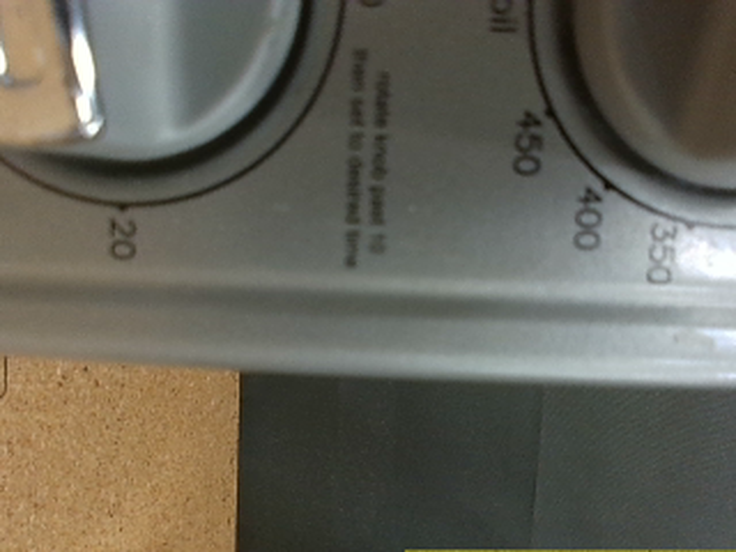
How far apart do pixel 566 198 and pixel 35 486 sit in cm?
24.5

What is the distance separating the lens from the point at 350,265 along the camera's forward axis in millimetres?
72

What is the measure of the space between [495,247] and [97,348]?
0.140 ft

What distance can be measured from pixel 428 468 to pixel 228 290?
39.7 centimetres

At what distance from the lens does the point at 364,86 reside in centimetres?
7.0

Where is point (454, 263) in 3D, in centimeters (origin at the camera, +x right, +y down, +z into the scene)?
(0.8, -0.1, 7.1)

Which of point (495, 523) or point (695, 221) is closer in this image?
point (695, 221)

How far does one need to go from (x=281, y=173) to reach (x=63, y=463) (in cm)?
24.1

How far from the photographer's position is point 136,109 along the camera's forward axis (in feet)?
0.205

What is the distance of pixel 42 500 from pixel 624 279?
25.1 centimetres

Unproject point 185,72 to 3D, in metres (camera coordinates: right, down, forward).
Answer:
(-0.018, -0.018, 0.065)

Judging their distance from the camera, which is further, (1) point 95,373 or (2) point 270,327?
(1) point 95,373

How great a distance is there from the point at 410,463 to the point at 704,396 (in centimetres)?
17.9

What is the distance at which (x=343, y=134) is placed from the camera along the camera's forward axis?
7.0 centimetres

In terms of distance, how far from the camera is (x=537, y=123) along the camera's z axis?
0.229 ft

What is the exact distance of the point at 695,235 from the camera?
0.071 m

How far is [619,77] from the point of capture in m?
0.065

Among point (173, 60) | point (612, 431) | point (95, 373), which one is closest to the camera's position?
point (173, 60)

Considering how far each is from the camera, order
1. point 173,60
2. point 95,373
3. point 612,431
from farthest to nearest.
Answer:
point 612,431, point 95,373, point 173,60

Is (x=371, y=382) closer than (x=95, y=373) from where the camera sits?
No

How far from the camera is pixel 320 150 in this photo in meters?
0.071

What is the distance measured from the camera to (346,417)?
45.3 cm

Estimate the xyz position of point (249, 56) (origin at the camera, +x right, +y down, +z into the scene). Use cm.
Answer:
(-1.2, -2.0, 6.6)
